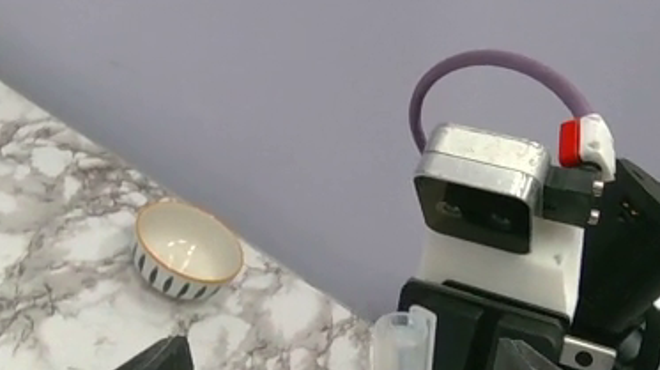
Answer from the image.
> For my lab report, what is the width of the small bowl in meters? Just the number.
0.107
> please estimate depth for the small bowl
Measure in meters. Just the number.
0.724
